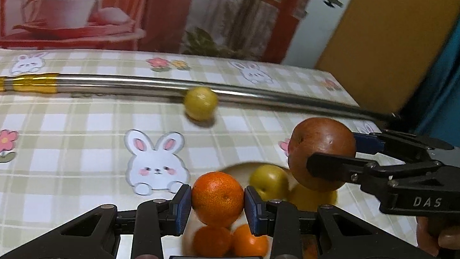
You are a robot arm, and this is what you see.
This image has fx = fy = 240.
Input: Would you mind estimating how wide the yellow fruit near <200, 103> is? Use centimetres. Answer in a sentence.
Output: A gripper closing on the yellow fruit near <200, 103> needs an opening of about 5 centimetres.
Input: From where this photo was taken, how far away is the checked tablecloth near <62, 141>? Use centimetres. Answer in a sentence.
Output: The checked tablecloth near <62, 141> has a depth from the camera of 25 centimetres.
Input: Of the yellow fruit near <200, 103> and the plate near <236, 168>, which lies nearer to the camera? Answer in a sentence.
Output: In the depth comparison of the yellow fruit near <200, 103> and the plate near <236, 168>, the closer one is the plate.
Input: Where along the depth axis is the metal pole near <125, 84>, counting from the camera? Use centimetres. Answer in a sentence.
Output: The z-distance from the camera to the metal pole near <125, 84> is 32 centimetres.
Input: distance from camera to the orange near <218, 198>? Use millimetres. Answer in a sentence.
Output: The camera is separated from the orange near <218, 198> by 143 millimetres.
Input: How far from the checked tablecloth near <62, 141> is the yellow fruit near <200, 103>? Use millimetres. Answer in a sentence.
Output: The yellow fruit near <200, 103> and the checked tablecloth near <62, 141> are 190 millimetres apart.
